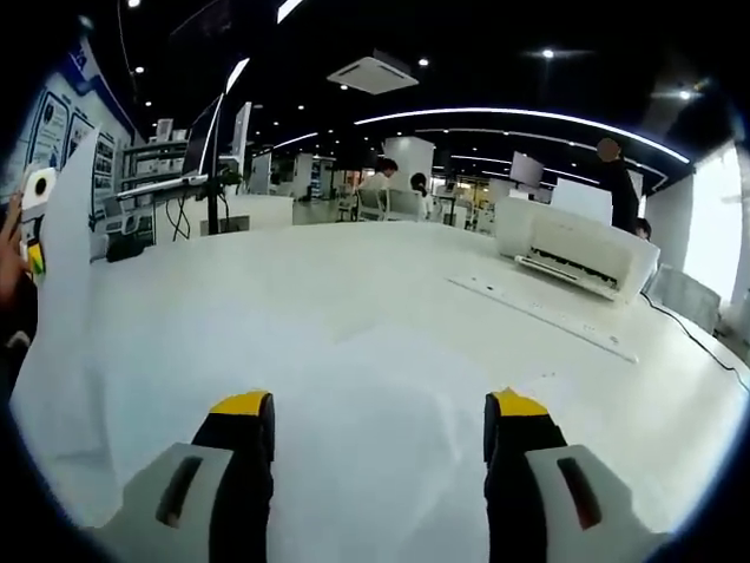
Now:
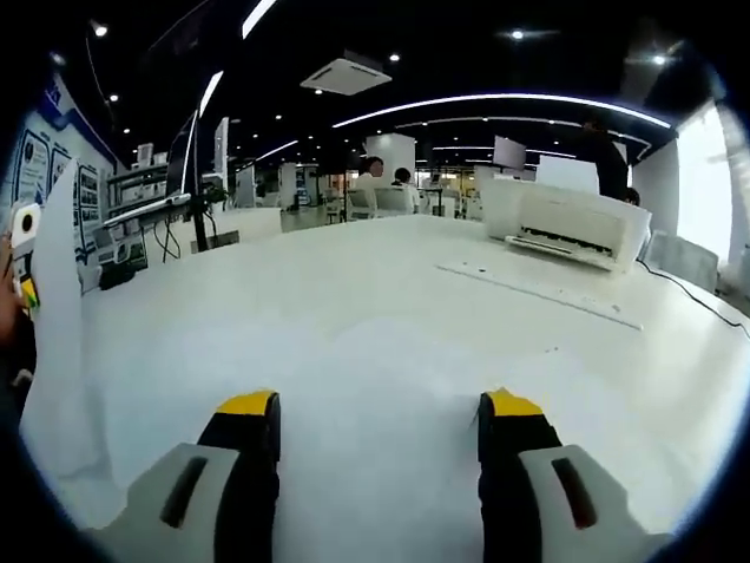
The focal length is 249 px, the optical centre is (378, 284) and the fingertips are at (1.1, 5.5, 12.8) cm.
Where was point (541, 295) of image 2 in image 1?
[544, 319]
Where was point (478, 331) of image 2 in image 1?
[480, 348]
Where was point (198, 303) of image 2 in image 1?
[207, 289]
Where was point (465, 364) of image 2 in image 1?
[465, 379]
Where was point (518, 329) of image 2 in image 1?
[518, 351]
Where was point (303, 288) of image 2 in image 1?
[314, 286]
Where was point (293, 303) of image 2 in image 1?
[303, 301]
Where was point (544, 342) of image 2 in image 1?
[541, 366]
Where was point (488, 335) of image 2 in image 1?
[490, 353]
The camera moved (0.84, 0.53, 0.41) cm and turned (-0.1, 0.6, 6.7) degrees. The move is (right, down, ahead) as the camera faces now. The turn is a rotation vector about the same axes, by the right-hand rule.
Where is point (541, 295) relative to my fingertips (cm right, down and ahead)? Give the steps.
In image 1: (544, 319)
Lens distortion: too large to triangulate
Depth by eye ≈ 24.5 cm
Right of the camera ≈ 19.1 cm
Down from the camera ≈ 1.3 cm
Offset = (right, down, depth) − fingertips = (19.1, 1.3, 24.5) − (1.1, 5.5, 12.8) = (18.0, -4.2, 11.7) cm
Between the fingers? no
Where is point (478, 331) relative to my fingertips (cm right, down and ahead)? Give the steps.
In image 1: (480, 348)
Lens distortion: small
Without the rotation = (480, 348) rotated by (0.1, -0.6, -6.7) degrees = (484, 335)
Shift in x = 484 − 478 = 6 px, too small to triangulate
Depth by eye ≈ 18.6 cm
Right of the camera ≈ 8.0 cm
Down from the camera ≈ 3.7 cm
Offset = (right, down, depth) − fingertips = (8.0, 3.7, 18.6) − (1.1, 5.5, 12.8) = (6.9, -1.8, 5.8) cm
Between the fingers? no
